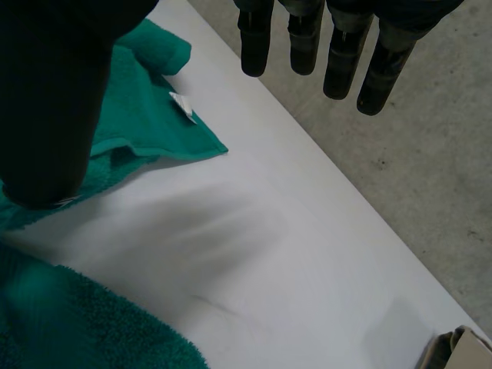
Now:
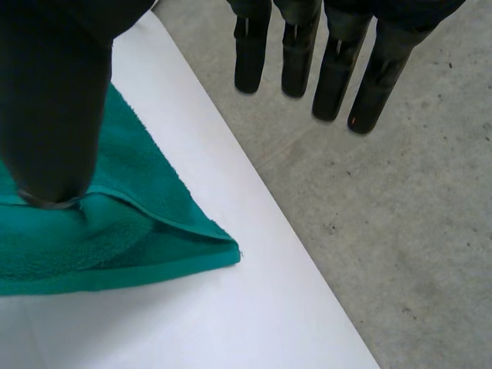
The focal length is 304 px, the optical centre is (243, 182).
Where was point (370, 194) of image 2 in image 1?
[418, 122]
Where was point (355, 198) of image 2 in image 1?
[403, 129]
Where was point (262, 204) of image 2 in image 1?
[307, 149]
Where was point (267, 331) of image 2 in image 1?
[333, 260]
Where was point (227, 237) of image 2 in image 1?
moved
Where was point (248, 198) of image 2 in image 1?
[292, 145]
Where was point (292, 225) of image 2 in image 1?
[339, 168]
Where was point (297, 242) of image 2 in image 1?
[347, 183]
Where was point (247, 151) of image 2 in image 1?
[283, 101]
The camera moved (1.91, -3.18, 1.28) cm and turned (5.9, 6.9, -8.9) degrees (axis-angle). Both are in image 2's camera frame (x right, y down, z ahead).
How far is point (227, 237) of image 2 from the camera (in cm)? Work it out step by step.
Same point in image 1: it moved, so can't triangulate
Depth by eye ≈ 39.2 cm
